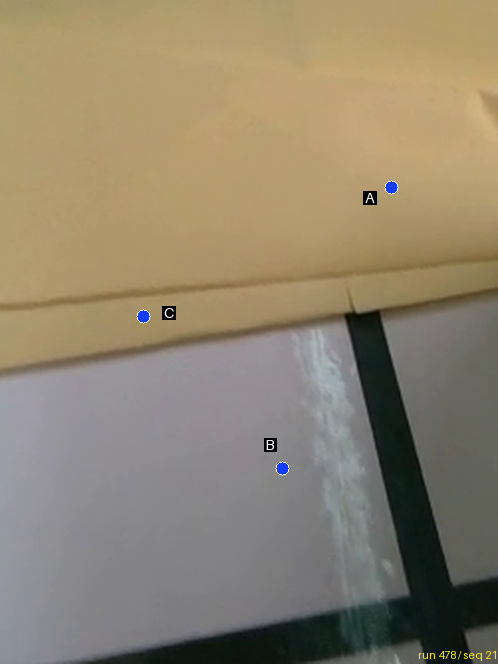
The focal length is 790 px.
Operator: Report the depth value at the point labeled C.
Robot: 3.7 inches
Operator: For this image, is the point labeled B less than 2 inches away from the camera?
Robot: No
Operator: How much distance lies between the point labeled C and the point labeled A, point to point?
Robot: 1.4 inches
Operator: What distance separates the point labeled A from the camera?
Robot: 3.9 inches
